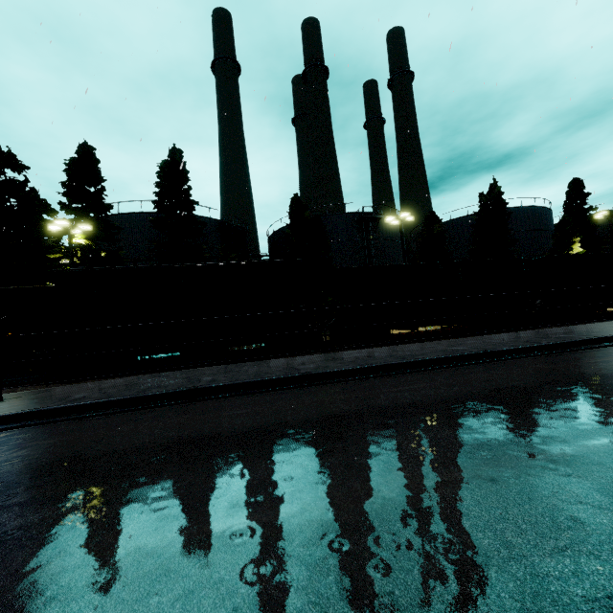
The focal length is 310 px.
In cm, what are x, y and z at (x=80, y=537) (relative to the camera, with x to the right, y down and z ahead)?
(-195, 200, 265)

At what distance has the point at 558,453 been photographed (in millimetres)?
3336

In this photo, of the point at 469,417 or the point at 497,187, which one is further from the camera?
the point at 497,187

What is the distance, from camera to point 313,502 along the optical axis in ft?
9.33

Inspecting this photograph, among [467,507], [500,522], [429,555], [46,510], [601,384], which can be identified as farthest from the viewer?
[601,384]

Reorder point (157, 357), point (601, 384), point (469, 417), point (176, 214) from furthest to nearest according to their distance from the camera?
1. point (176, 214)
2. point (157, 357)
3. point (601, 384)
4. point (469, 417)

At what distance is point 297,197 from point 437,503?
1184 inches

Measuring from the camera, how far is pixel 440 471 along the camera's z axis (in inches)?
125

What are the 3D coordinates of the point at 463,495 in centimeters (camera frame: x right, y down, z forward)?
(140, 169, 273)

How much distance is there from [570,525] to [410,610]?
1462 millimetres

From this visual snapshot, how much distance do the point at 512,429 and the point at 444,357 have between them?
5.58 meters

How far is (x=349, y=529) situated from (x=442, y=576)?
0.73 m

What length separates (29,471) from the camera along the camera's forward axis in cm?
427

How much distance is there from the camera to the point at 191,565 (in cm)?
220

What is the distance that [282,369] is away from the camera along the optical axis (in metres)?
10.2

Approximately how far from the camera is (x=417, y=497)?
2.77 meters

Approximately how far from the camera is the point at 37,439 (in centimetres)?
584

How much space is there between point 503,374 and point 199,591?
7.88 meters

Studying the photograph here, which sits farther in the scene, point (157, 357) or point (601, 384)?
point (157, 357)

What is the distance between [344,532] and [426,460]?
1.50m

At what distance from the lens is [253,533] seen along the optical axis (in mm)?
2480

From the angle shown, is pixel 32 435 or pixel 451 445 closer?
pixel 451 445

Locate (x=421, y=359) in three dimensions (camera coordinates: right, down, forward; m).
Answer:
(3.52, 1.62, 9.34)
